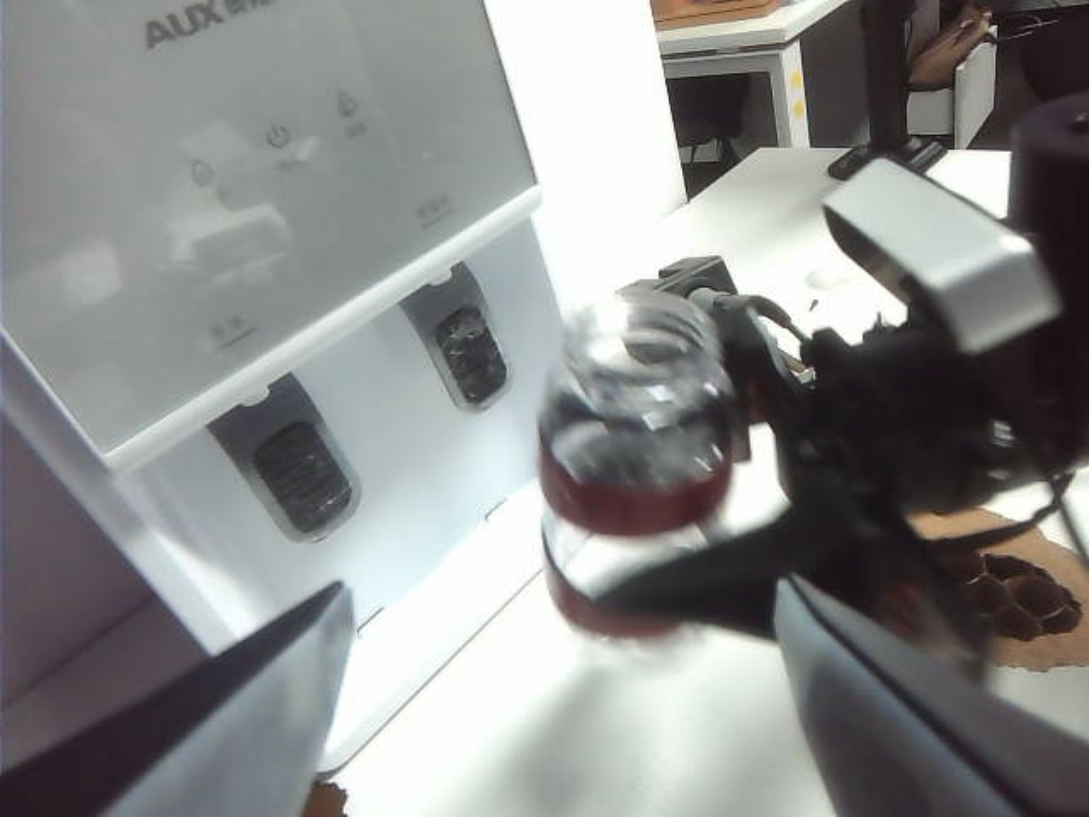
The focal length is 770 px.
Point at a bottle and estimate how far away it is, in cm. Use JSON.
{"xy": [633, 463], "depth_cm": 21.1}
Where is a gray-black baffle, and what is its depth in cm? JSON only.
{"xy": [470, 349], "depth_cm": 39.3}
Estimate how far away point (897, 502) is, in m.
0.227
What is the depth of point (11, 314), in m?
0.250
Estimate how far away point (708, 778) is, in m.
0.351
